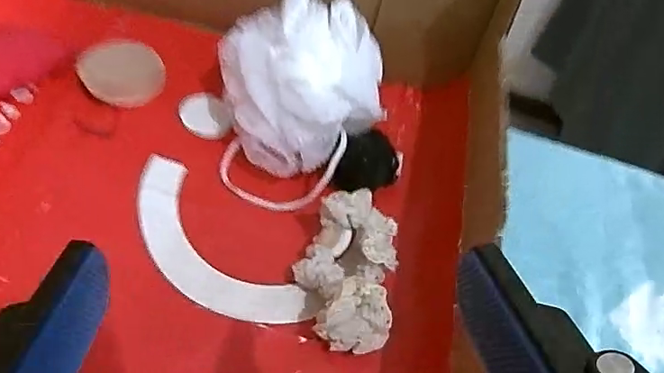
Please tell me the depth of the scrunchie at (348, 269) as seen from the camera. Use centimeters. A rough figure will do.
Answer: 26 cm.
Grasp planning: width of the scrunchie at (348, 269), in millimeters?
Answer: roughly 45 mm
